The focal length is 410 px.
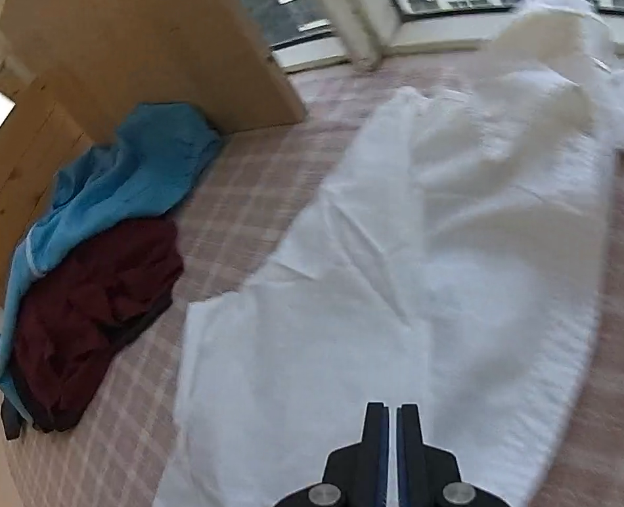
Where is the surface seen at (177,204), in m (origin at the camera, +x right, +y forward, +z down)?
(-0.158, 0.457, -0.060)

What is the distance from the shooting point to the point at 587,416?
154 mm

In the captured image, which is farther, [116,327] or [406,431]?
[116,327]

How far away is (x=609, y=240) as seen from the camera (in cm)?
18.9

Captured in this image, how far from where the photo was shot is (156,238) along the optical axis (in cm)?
40.6

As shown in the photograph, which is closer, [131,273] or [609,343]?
[609,343]

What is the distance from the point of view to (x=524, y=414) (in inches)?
6.70

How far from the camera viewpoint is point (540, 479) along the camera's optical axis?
15.0cm

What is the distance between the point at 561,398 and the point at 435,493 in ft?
0.46

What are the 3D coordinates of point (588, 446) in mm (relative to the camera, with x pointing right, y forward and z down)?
(131, 146, 91)

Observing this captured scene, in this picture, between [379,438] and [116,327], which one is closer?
[379,438]

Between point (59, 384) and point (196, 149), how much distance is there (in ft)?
0.97

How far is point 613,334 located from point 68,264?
485 millimetres

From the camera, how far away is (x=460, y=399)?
18.5 cm

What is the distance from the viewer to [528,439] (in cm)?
16.4

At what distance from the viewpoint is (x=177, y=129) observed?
43.3 cm

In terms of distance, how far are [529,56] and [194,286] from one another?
0.34 m

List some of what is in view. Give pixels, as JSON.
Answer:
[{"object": "long white cotton garment", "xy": [423, 279]}]
